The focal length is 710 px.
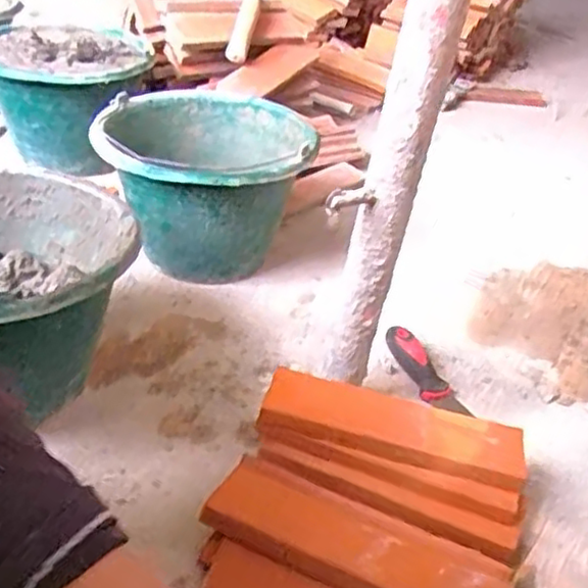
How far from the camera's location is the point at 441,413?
24.99 inches

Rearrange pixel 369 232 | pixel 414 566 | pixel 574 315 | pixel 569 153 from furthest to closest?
pixel 569 153
pixel 574 315
pixel 369 232
pixel 414 566

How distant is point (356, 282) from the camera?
2.055 ft

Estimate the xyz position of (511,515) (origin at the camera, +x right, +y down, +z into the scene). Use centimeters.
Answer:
(17.8, 18.0, 57.0)

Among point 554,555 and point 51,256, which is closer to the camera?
point 554,555

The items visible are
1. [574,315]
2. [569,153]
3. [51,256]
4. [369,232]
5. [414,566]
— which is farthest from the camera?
[569,153]

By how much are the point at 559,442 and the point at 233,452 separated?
0.329 meters

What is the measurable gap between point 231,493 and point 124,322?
346 mm

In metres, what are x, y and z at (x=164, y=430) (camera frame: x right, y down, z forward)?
(-0.127, 0.135, 0.696)

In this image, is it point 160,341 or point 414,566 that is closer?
point 414,566

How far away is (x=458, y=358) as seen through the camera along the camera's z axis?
0.809 metres

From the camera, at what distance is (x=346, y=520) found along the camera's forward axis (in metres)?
0.538

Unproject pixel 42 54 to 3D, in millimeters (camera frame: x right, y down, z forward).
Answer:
(-374, -355, 1068)

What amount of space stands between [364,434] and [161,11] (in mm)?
880

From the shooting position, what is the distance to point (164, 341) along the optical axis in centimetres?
79.7

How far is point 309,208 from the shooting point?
110.3 cm

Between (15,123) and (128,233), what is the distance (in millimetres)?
522

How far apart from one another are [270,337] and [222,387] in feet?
0.338

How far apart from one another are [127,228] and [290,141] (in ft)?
1.192

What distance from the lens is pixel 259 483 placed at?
54.8cm

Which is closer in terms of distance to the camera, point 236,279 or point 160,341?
point 160,341

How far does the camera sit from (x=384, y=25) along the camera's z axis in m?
1.795

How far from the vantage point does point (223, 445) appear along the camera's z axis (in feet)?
2.198
